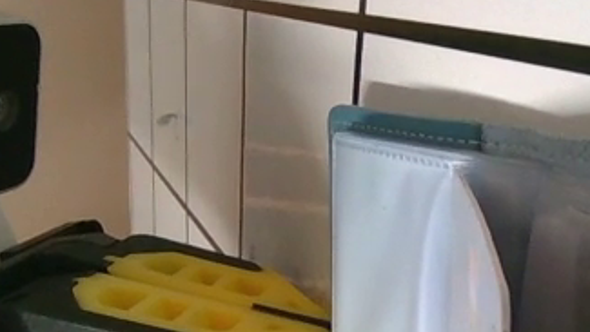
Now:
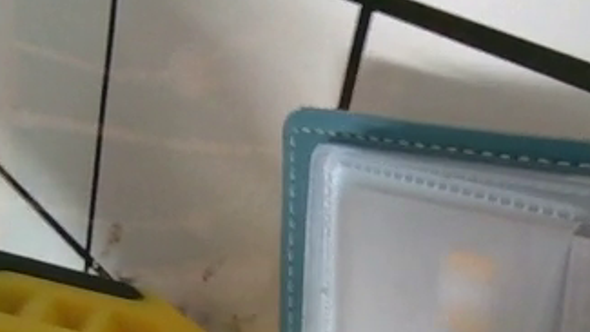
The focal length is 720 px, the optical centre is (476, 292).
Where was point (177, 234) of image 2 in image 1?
[282, 245]
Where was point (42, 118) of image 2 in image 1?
[215, 177]
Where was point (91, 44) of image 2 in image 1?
[235, 112]
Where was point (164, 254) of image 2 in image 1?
[277, 264]
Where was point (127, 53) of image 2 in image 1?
[252, 112]
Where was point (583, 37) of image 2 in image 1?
[468, 13]
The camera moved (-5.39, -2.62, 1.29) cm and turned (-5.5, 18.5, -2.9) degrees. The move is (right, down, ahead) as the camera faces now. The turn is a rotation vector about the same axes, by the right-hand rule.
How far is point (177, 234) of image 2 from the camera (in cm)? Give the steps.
In image 1: (282, 245)
Lens distortion: small
Without the rotation = (282, 245) rotated by (5.5, -18.5, 2.9) degrees = (-2, 143)
Disparity in x = -2 − 177 = -179 px
Pixels from centre = -2 − 476 = -478 px
Depth = (focal length × move right − pixels from centre × move ahead) ÷ disparity = (720 × (-5.39) − (-478) × 1.29) ÷ (-179) = (-3880.8 − (-616.62)) ÷ (-179) = -3264.18 ÷ (-179) = 18.2 cm
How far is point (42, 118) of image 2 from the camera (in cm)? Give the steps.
In image 1: (215, 177)
Lens distortion: small
Without the rotation = (215, 177) rotated by (5.5, -18.5, 2.9) degrees = (-96, 50)
Disparity in x = -96 − 42 = -138 px
Pixels from centre = -96 − 476 = -572 px
Depth = (focal length × move right − pixels from centre × move ahead) ÷ disparity = (720 × (-5.39) − (-572) × 1.29) ÷ (-138) = (-3880.8 − (-737.88)) ÷ (-138) = -3142.92 ÷ (-138) = 22.8 cm
